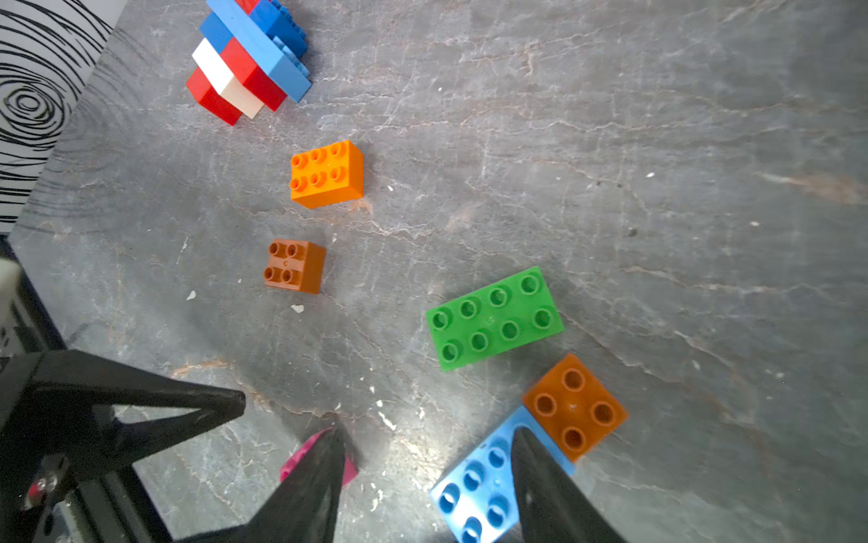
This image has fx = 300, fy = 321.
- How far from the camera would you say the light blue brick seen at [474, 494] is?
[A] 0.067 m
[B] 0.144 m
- B
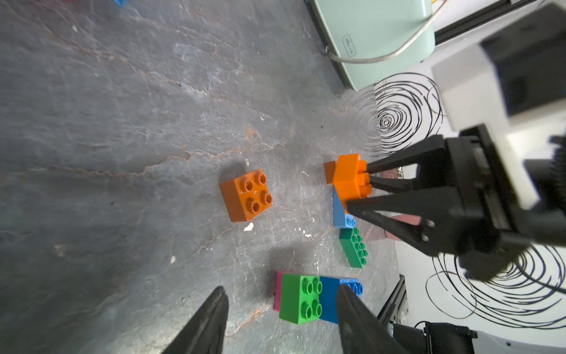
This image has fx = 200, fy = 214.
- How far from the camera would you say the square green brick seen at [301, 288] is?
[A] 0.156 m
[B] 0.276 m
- A
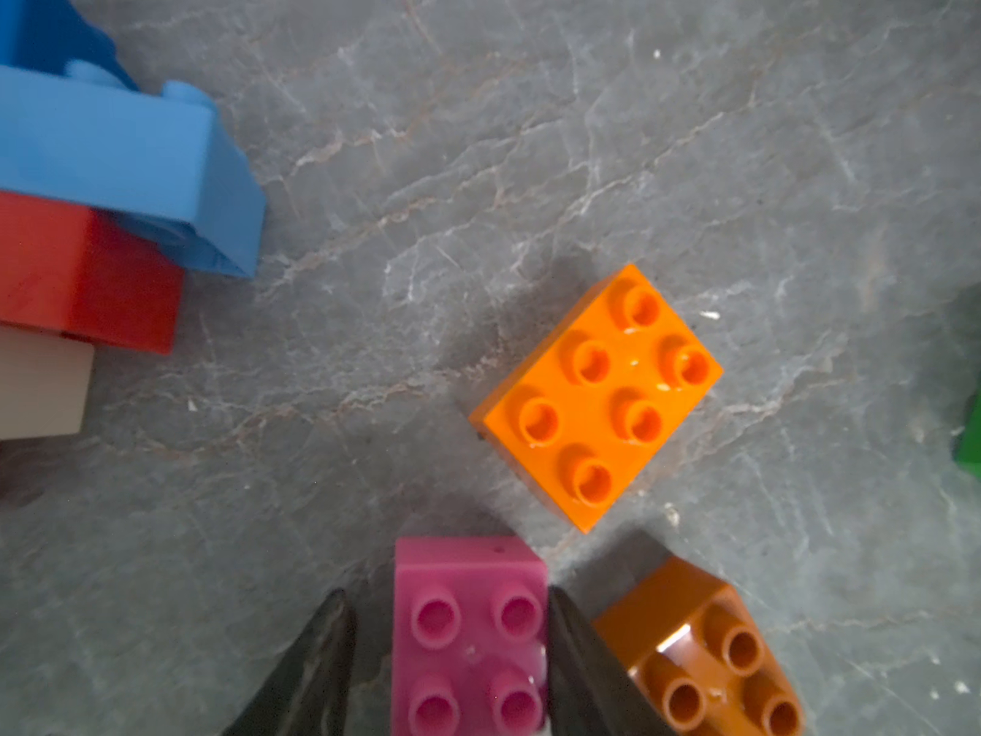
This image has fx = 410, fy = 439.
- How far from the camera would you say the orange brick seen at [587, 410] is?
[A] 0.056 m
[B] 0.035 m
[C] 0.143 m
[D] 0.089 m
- D
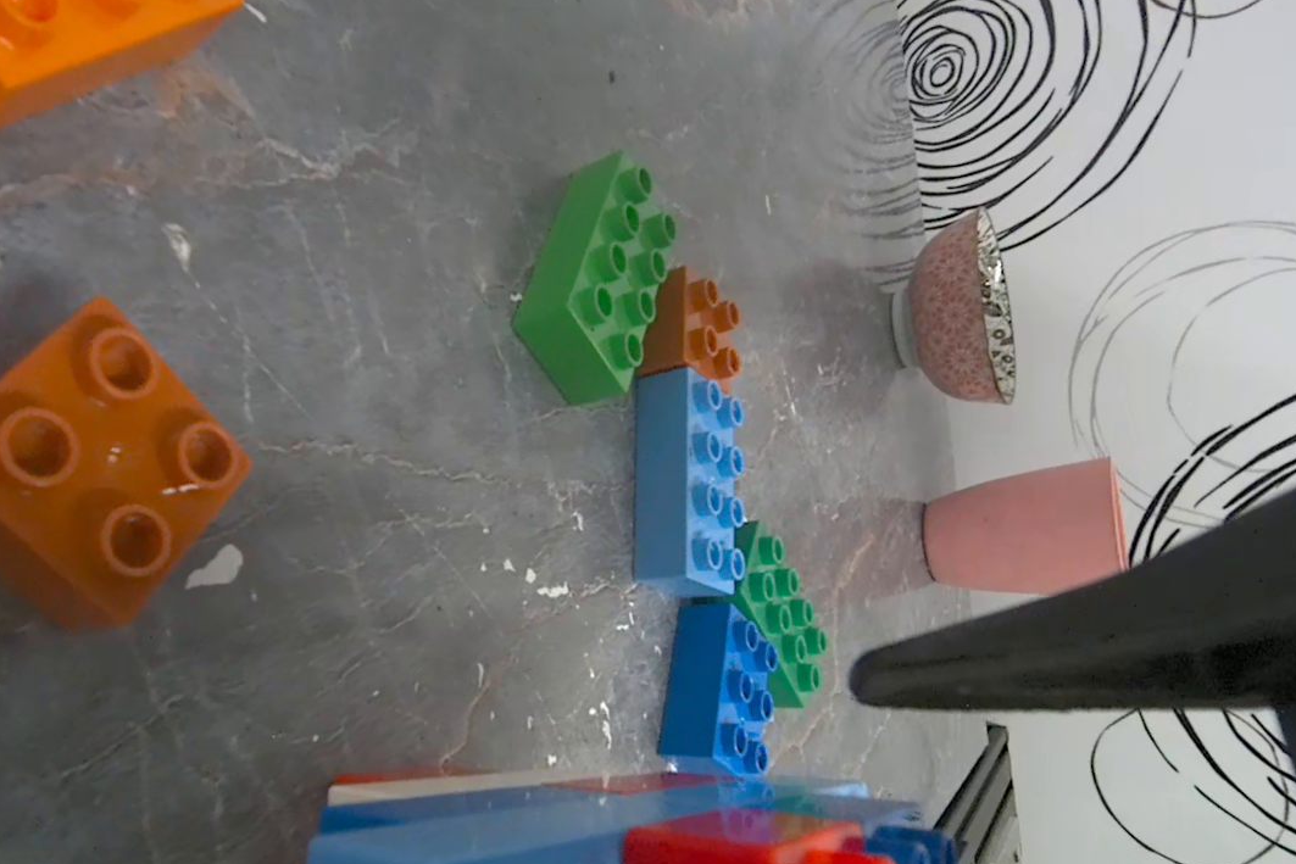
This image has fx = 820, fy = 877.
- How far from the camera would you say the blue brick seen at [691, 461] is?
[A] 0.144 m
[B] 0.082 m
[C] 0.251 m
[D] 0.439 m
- C
